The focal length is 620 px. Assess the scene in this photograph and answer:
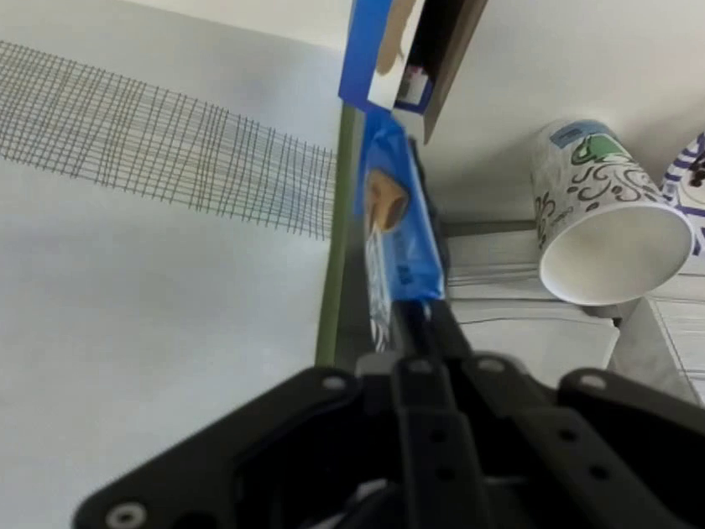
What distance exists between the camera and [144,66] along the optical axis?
1.068 ft

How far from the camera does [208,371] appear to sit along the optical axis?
0.257m

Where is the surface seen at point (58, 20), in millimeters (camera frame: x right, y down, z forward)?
(-160, -133, 327)

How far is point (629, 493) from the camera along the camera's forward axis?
85 millimetres

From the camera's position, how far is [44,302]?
9.86 inches

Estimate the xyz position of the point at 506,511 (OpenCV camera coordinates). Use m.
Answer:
(0.022, 0.036, 0.090)

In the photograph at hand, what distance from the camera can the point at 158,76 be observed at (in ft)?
1.065

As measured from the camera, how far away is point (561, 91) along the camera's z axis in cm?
42.6

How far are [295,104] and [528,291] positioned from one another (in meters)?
0.215

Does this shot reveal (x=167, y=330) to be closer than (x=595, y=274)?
Yes

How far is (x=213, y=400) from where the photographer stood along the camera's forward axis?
25.2 cm

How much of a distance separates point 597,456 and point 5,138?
28.2cm

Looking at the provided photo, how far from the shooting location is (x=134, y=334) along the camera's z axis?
25.5 centimetres

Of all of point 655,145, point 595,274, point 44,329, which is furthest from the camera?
point 655,145

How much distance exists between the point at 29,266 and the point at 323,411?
198 mm

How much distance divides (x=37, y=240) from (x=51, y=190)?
0.086ft

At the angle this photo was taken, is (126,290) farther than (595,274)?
No

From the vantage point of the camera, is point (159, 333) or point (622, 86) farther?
point (622, 86)

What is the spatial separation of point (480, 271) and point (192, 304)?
274 millimetres

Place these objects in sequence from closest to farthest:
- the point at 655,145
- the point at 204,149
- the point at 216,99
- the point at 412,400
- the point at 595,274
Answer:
the point at 412,400, the point at 204,149, the point at 216,99, the point at 595,274, the point at 655,145

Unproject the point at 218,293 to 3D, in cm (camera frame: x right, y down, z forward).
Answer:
(-6.1, 1.3, 27.4)

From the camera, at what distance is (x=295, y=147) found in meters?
0.337

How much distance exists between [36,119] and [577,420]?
0.278 m
